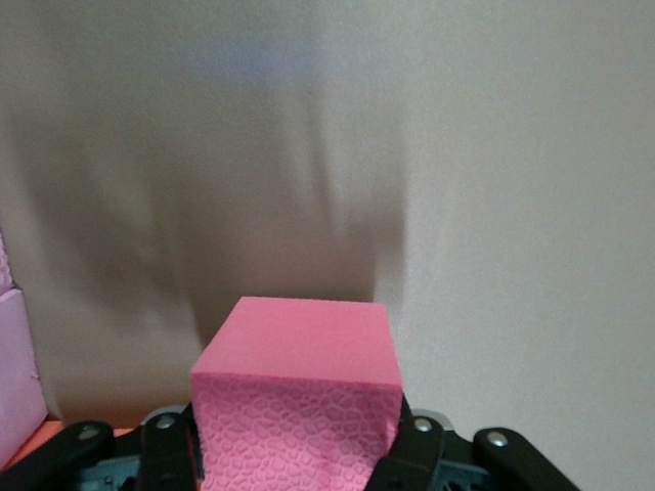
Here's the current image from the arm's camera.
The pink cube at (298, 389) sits 109 millimeters from the camera.
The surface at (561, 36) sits 148 millimeters from the camera.
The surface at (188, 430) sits 112 millimeters from the camera.
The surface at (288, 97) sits 146 millimeters from the camera.
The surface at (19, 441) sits 164 millimeters from the camera.
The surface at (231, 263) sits 164 millimeters from the camera.
